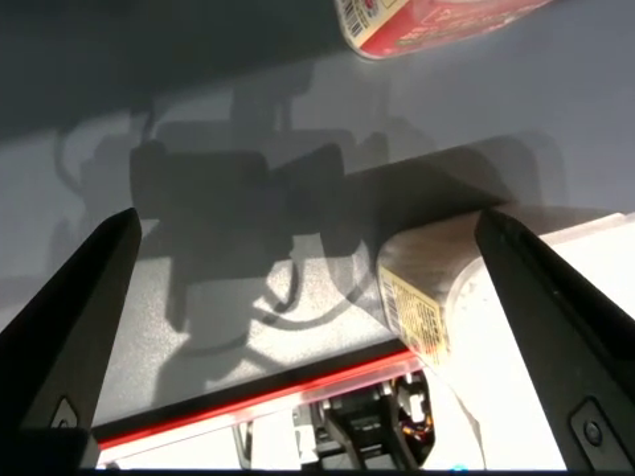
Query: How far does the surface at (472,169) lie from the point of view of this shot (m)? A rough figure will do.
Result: 0.21 m from the camera.
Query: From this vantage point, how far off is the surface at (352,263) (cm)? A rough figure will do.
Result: 21 cm or so.
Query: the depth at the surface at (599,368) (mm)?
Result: Roughly 80 mm from the viewpoint.
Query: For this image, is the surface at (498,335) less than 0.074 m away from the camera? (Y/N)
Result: N
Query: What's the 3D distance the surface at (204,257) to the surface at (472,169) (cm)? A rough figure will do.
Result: Around 13 cm.
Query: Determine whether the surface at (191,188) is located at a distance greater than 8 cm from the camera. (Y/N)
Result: Y
